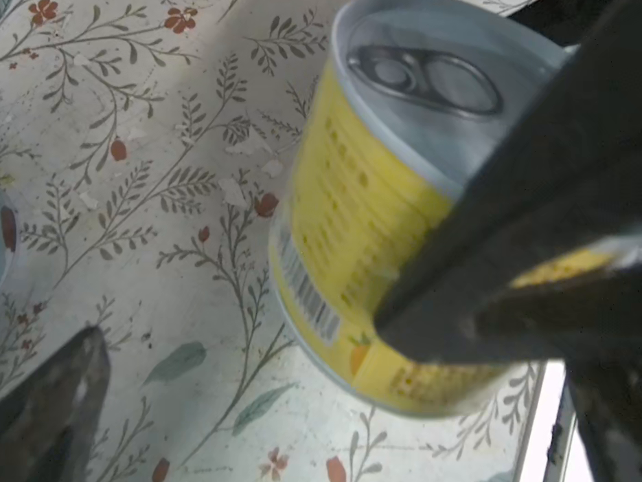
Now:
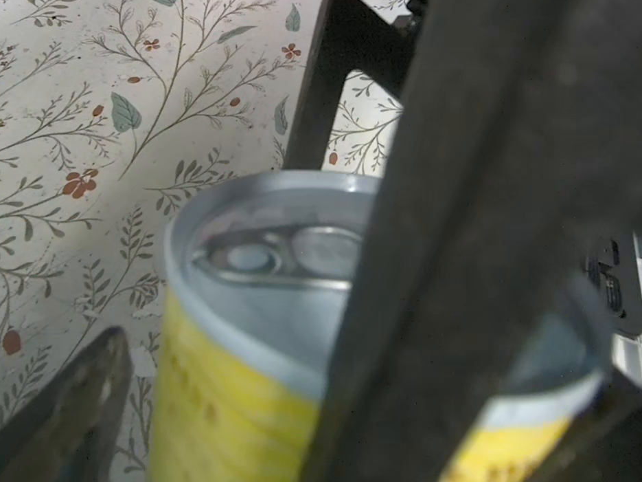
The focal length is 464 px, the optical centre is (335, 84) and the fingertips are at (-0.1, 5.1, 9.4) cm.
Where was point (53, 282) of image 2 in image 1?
[155, 105]
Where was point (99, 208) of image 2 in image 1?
[198, 47]
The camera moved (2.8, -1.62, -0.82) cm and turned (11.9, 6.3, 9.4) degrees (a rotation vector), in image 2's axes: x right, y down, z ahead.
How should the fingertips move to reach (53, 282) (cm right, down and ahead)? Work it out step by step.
Same point in image 1: (155, 105)
Lens distortion: small
Corrected for the turn = (155, 105) rotated by (-11.9, -6.3, -9.4) degrees = (100, 244)
Parallax in x = 100 − 53 = 47 px
Pixels from centre = 100 − 335 = -235 px
Depth = (focal length × move right − pixels from centre × move ahead) ÷ parallax = (464 × 2.8 − (-235) × (-0.82)) ÷ 47 = (1299.2 − 192.7) ÷ 47 = 1106.5 ÷ 47 = 23.5 cm
Right of the camera ≈ -14.3 cm
Down from the camera ≈ 9.4 cm
Offset = (right, down, depth) − fingertips = (-14.3, 9.4, 23.5) − (-0.1, 5.1, 9.4) = (-14.2, 4.3, 14.1) cm
Would closing now pinch that exact spot? no
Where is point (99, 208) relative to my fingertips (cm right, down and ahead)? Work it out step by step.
Same point in image 1: (198, 47)
Lens distortion: small
Corrected for the turn = (198, 47) rotated by (-11.9, -6.3, -9.4) degrees = (142, 172)
Parallax in x = 142 − 99 = 43 px
Pixels from centre = 142 − 335 = -193 px
Depth = (focal length × move right − pixels from centre × move ahead) ÷ parallax = (464 × 2.8 − (-193) × (-0.82)) ÷ 43 = (1299.2 − 158.26) ÷ 43 = 1140.94 ÷ 43 = 26.5 cm
Right of the camera ≈ -13.5 cm
Down from the camera ≈ 6.6 cm
Offset = (right, down, depth) − fingertips = (-13.5, 6.6, 26.5) − (-0.1, 5.1, 9.4) = (-13.4, 1.5, 17.1) cm
Would closing now pinch that exact spot? no
